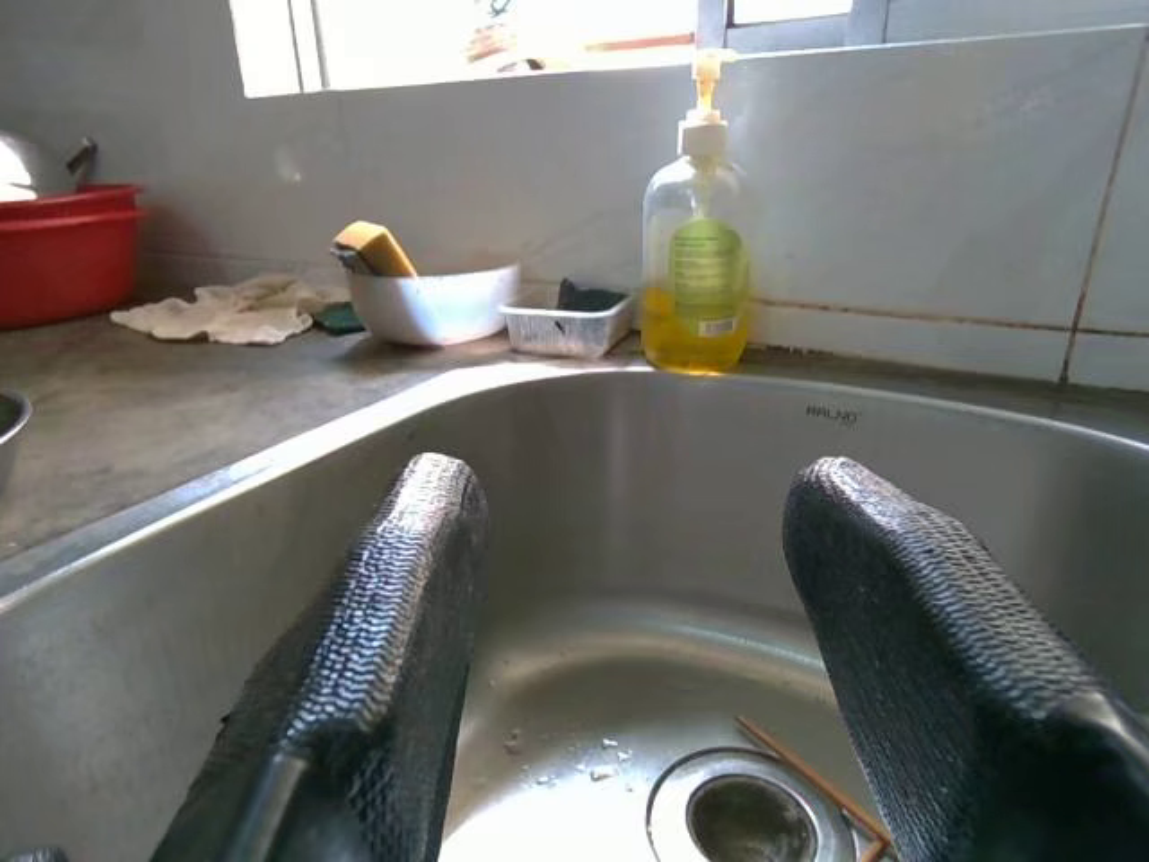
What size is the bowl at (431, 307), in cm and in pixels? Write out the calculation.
True size: about 10.6 cm
Edges: (356, 312), (501, 304)
Size in pixels = sqrt((501 - 356)^2 + (312 - 304)^2) = 145 px
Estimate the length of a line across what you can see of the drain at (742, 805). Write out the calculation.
True size: about 10.0 cm
Edges: (649, 805), (833, 805)
Size in pixels = 833 - 649 = 184 px
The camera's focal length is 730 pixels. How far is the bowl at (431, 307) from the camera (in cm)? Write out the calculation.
Distance from the camera = focal length * true size / size in pixels = 730 * 10.6 / 145 = 53.4 cm
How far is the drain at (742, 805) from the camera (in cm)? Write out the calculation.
Distance from the camera = focal length * true size / size in pixels = 730 * 10.0 / 184 = 39.7 cm
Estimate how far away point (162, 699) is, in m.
0.284
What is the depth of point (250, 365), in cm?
50.3
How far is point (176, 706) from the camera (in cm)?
28.9
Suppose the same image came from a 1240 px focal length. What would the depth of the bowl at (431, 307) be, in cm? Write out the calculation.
Distance from the camera = focal length * true size / size in pixels = 1240 * 10.6 / 145 = 90.6 cm
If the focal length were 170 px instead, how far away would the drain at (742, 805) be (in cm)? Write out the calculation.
Distance from the camera = focal length * true size / size in pixels = 170 * 10.0 / 184 = 9.2 cm
